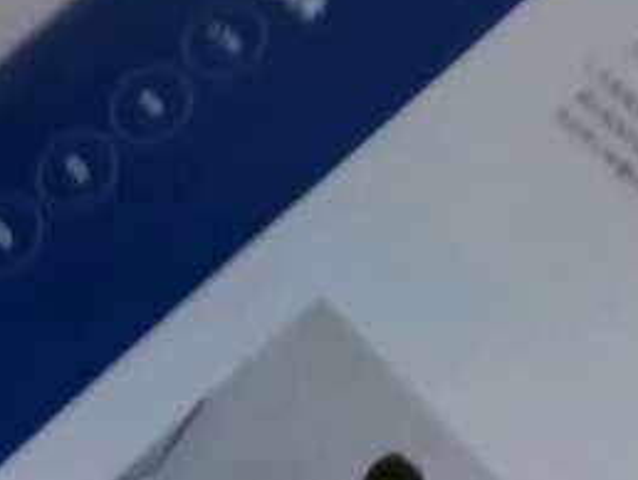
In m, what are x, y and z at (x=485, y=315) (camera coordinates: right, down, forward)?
(0.027, 0.012, 0.241)

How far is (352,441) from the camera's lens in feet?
0.776

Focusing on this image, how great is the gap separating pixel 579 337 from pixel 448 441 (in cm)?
2.7

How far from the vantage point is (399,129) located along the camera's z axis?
256 millimetres

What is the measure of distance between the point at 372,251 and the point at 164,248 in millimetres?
36

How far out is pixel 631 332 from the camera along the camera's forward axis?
0.236 m

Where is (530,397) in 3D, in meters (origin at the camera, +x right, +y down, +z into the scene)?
(0.033, 0.025, 0.234)

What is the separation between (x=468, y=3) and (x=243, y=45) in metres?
0.040

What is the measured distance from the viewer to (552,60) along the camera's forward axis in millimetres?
258

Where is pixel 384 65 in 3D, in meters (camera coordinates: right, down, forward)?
(0.011, -0.030, 0.261)

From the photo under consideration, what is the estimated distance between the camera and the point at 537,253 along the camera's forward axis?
244mm

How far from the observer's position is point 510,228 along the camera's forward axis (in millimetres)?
247

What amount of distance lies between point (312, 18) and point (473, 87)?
0.032 metres

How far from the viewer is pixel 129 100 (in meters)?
0.272

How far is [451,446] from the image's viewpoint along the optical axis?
9.17 inches

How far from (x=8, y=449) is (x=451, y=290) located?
7.9 centimetres

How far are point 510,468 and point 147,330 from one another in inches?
2.61

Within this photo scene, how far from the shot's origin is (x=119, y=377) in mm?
251
